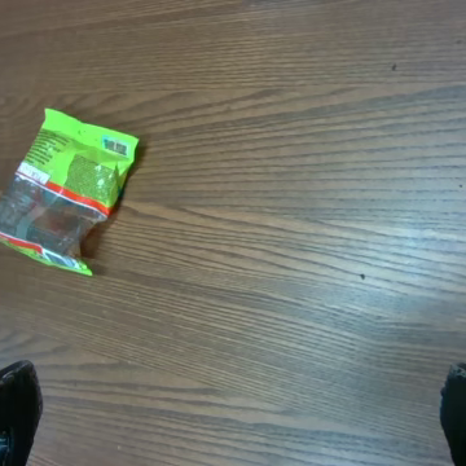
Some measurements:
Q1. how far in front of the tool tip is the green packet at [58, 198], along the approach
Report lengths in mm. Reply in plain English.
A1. Along the gripper's pointing direction, the green packet at [58, 198] lies ahead of the fingertips by 342 mm.

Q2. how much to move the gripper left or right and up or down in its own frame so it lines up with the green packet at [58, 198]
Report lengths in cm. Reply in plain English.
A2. The alignment correction needed for the green packet at [58, 198] in the end effector's frame is 19.1 cm to the left and 8.1 cm down.

